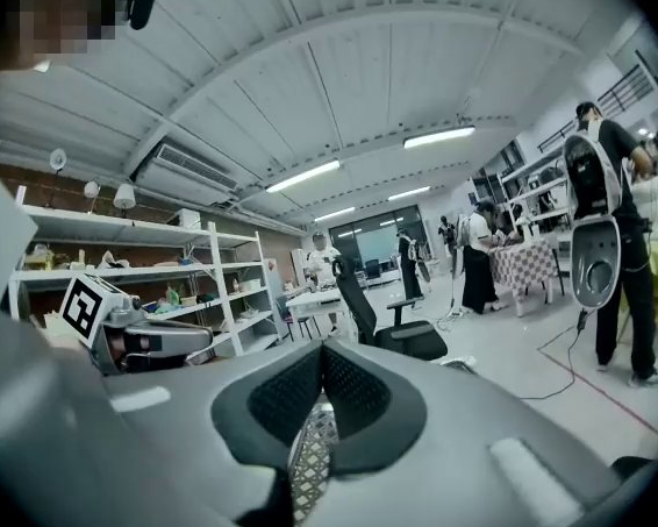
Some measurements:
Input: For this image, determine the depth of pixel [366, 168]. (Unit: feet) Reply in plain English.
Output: Maybe 10.8 ft.
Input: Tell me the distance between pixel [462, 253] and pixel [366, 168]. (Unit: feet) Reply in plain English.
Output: That's roughly 8.0 ft.
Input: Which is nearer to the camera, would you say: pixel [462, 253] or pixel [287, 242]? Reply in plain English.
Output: Pixel [462, 253], it seems.
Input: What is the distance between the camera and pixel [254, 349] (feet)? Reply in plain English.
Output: The camera is 7.7 ft from pixel [254, 349].
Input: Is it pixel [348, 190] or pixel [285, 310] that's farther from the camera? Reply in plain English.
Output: I'd go with pixel [348, 190].
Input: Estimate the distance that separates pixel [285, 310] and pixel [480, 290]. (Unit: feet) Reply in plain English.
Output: ~9.3 ft
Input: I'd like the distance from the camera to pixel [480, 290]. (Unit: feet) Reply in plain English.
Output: Estimated at 6.1 ft.
